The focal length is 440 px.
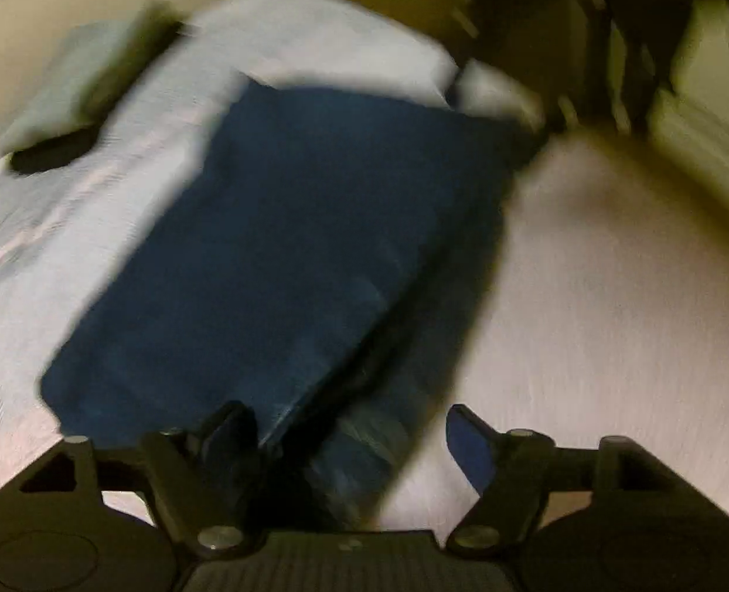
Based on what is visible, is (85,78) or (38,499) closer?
(38,499)

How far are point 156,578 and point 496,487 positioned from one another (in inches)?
2.41

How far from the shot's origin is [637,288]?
0.672ft

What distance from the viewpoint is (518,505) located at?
0.068m

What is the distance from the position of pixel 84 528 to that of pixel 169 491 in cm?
1.9

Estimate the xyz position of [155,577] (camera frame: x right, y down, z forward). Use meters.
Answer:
(-0.030, 0.040, 0.049)

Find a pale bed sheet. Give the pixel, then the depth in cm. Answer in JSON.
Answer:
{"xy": [625, 316], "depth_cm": 19.8}

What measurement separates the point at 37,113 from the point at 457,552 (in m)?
0.644

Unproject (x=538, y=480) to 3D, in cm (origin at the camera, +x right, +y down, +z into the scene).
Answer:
(3.4, 3.5, 7.5)

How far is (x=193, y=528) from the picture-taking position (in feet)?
0.203

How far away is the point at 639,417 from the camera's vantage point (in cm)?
16.9

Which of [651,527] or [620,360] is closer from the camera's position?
[651,527]

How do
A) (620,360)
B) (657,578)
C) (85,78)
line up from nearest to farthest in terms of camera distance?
(657,578), (620,360), (85,78)

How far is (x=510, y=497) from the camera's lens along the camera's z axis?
0.234 feet

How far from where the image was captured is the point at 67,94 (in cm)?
41.9

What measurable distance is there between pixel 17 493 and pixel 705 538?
123 mm

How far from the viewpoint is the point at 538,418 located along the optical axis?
183mm

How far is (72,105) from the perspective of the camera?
40.9 centimetres
